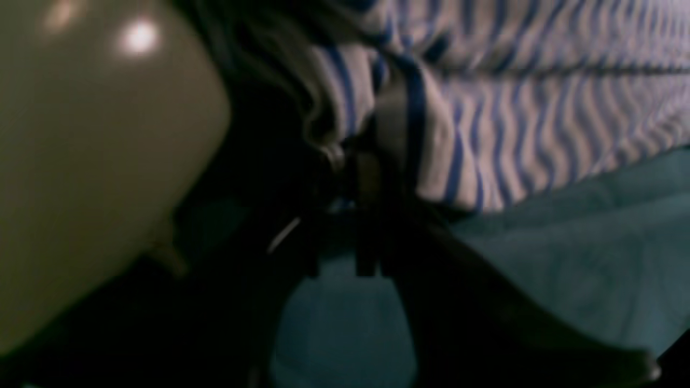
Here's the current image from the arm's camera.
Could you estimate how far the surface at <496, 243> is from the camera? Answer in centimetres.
approx. 17.8 cm
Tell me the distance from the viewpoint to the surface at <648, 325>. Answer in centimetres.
approx. 23.9 cm
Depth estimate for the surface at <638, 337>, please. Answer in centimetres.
approx. 23.6 cm
